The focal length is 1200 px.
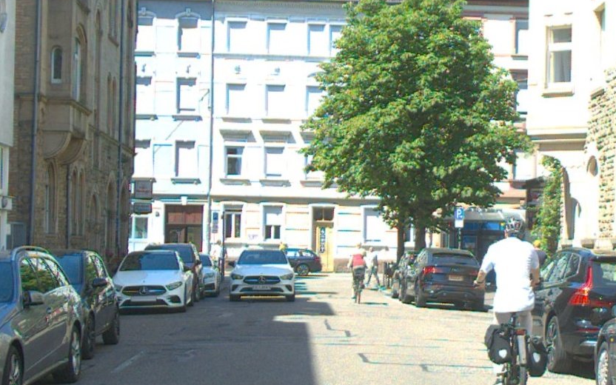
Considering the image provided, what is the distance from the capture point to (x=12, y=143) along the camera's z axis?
3075 cm

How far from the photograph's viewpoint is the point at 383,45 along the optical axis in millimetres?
42763

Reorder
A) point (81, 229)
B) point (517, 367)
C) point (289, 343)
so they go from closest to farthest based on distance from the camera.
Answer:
point (517, 367), point (289, 343), point (81, 229)

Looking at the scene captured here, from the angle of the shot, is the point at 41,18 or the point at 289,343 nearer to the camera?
the point at 289,343

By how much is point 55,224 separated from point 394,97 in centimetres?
1398

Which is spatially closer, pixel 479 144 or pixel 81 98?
pixel 81 98

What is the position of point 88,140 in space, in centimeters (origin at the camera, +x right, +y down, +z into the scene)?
(-679, -153, 3749)

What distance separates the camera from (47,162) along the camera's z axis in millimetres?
35315

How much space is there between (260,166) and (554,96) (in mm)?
40531

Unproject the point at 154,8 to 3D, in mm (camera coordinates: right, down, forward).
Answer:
(-9099, -10410, 72024)

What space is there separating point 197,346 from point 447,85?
2773cm

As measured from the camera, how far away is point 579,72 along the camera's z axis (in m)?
32.0

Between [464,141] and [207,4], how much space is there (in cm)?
3276

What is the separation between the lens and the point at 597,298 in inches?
587

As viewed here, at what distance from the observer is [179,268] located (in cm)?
2885

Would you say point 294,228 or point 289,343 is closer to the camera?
point 289,343

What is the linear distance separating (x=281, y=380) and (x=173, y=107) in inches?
2335

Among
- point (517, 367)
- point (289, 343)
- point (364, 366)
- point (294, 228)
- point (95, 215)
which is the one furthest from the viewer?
point (294, 228)

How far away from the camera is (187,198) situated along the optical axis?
71.5 metres

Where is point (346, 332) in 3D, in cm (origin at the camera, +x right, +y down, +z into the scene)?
(70, 242, 2157)

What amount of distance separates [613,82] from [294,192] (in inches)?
1708

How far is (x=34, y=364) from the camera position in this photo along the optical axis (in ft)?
37.7

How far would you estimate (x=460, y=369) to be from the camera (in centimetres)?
1538
